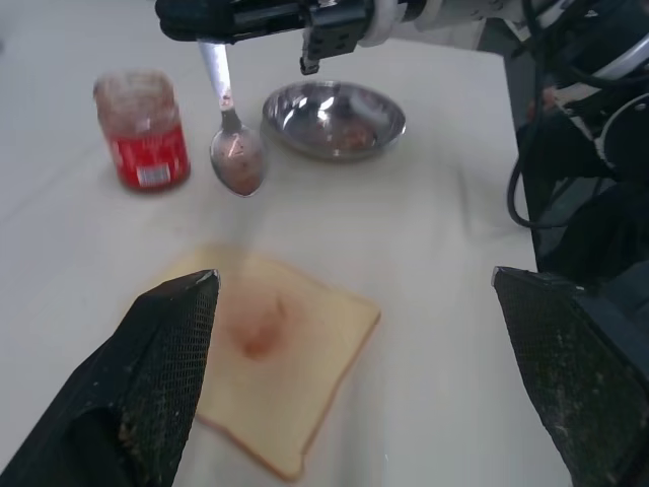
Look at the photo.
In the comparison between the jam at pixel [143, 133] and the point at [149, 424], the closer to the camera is the point at [149, 424].
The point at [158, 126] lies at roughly 29.4 cm from the camera.
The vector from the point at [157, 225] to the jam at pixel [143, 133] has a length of 6.9 cm.
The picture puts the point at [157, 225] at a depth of 29.4 cm.
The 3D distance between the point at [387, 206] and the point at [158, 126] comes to 18.7 cm.
